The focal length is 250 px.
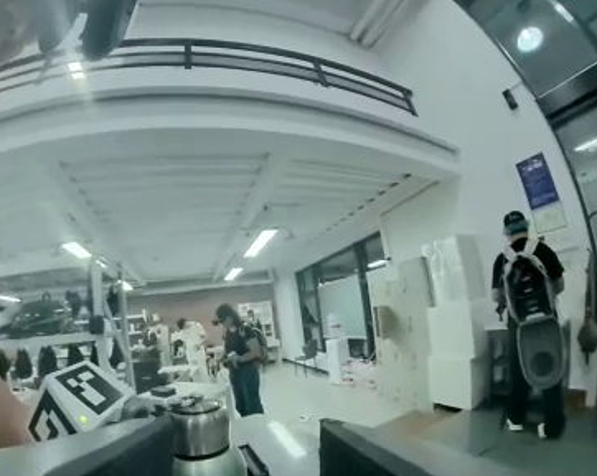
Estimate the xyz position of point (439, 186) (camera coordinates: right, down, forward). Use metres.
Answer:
(1.659, -0.645, 2.928)

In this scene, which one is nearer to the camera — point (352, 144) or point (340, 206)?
point (352, 144)

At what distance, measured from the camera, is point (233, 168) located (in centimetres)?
244.4

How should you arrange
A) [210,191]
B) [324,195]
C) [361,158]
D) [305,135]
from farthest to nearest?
[324,195] → [210,191] → [361,158] → [305,135]

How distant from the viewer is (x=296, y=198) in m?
3.332

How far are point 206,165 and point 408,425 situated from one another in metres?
3.173

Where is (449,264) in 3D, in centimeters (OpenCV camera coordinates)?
(153.4, 20.6, 243.9)

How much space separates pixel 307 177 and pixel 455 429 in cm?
285.2

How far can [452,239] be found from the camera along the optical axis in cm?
242.5

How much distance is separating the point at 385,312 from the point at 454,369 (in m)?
1.085

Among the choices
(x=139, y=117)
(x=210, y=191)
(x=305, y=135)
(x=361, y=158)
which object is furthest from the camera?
(x=210, y=191)

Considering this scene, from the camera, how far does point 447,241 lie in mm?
2472

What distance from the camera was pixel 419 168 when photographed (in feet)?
8.297

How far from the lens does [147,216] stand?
281.2cm

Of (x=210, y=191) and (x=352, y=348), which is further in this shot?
(x=352, y=348)

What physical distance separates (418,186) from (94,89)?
10.894ft

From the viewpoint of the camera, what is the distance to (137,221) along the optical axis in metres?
2.852

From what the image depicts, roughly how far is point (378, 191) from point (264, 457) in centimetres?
351.4

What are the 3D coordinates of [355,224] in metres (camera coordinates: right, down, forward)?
(0.932, -0.226, 4.216)

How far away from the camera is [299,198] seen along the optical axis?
335.3cm

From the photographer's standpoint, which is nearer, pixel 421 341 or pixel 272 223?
pixel 421 341

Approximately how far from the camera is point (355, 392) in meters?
3.338

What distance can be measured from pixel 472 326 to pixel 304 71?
2.862 meters
